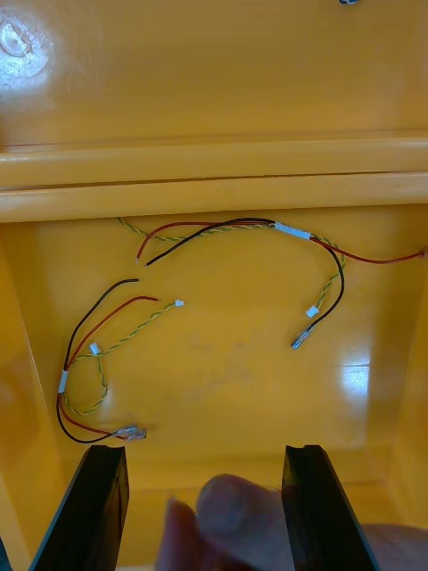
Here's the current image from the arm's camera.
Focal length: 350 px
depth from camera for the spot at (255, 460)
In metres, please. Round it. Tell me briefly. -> 0.32 m or so.
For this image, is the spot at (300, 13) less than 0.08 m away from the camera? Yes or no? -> No.
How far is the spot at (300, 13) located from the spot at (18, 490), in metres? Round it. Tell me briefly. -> Just about 0.36 m.
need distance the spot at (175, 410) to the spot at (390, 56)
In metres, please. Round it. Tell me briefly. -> That's roughly 0.29 m.
